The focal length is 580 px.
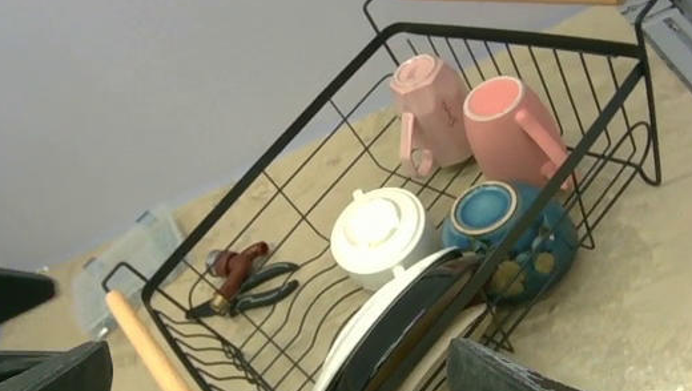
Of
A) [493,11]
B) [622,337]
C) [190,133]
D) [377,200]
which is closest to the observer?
[622,337]

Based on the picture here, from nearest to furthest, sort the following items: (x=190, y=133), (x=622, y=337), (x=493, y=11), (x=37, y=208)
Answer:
(x=622, y=337), (x=493, y=11), (x=190, y=133), (x=37, y=208)

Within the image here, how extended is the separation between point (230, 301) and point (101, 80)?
1.239ft

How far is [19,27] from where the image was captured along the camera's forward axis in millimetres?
742

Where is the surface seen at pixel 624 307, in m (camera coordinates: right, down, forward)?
(0.233, 0.095, 0.510)

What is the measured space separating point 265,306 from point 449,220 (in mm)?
282

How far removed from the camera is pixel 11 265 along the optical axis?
1.070m

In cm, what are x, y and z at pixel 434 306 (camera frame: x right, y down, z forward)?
(5.8, 7.5, 39.5)

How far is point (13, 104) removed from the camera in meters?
0.823

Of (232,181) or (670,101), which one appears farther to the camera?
(232,181)

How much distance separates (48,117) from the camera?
0.844 m

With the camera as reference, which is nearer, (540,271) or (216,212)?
(540,271)

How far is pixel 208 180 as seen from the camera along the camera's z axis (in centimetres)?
94.9

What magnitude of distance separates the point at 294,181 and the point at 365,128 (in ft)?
0.422

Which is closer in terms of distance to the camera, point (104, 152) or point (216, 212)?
point (216, 212)

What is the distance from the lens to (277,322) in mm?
685

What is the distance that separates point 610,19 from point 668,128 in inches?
8.17

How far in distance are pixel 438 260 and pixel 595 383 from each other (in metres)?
0.172

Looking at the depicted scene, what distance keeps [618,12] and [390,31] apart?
290 mm

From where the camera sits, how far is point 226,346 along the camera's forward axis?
0.697m

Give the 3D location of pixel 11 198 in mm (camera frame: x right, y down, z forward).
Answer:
(-588, 5, 953)

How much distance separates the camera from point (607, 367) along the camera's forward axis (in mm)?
486

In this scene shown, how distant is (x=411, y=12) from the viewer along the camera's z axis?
774 millimetres
